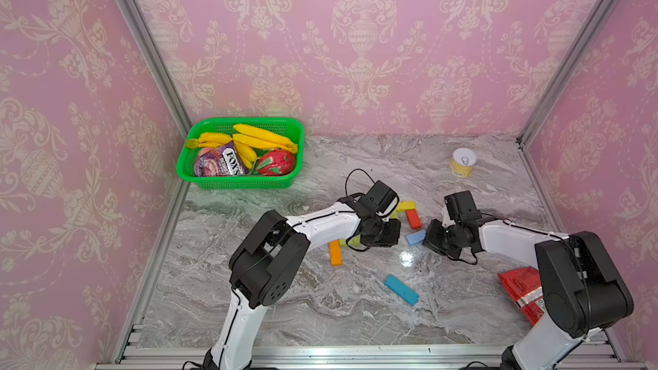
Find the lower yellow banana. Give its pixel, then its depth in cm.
(247, 157), 111.3 cm
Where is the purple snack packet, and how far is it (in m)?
(225, 161), 1.075 m
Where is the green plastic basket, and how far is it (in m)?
(186, 163), 1.072 m
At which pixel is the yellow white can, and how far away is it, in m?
(463, 159), 1.099 m
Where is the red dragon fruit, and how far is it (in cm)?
(274, 162), 105.2 cm
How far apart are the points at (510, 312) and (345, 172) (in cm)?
60.5
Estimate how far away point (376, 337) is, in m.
0.822
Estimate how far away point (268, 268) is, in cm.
53.4
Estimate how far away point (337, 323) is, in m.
0.842
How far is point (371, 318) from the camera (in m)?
0.849
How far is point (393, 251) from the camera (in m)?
0.960
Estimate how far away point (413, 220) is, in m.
1.021
